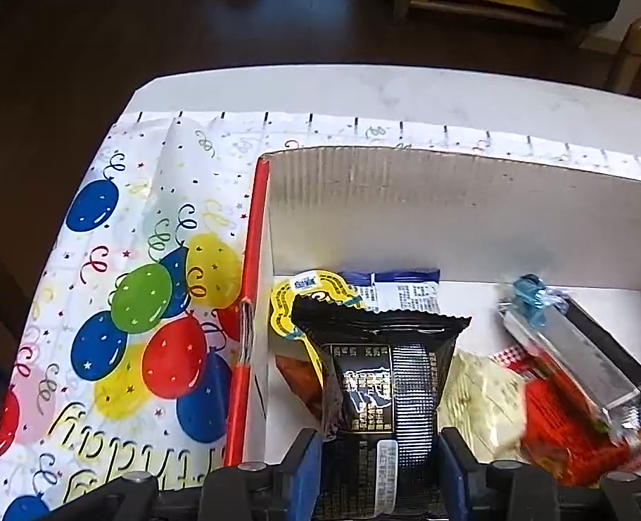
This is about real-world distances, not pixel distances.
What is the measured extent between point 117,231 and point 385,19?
1.852 metres

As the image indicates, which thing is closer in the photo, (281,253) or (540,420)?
(540,420)

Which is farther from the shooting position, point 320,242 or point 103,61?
point 103,61

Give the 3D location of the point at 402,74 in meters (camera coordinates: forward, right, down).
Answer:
(0.486, 0.075, -0.181)

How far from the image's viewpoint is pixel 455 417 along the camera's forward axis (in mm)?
234

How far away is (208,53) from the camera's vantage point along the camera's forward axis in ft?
5.842

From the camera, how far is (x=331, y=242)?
0.321 m

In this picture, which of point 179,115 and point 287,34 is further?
point 287,34

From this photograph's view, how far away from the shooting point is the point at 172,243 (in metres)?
0.359

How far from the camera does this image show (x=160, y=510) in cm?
9.0

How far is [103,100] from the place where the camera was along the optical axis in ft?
5.359

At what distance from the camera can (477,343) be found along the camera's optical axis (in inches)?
12.56

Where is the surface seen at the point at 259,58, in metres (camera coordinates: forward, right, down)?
(1.752, -0.223, -0.708)

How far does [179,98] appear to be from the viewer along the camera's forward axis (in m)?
0.460

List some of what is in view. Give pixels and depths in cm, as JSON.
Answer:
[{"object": "cream packet", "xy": [483, 403], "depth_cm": 23.2}, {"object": "red packet", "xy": [575, 431], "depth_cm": 25.0}, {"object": "white cardboard box", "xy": [455, 213], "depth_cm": 29.7}, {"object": "black snack packet", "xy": [385, 403], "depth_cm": 14.4}, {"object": "silver bar", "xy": [582, 361], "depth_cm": 26.3}]

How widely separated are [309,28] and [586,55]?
1.108m

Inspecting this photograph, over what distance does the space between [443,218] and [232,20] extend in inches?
75.87

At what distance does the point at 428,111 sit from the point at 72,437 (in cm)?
38.3
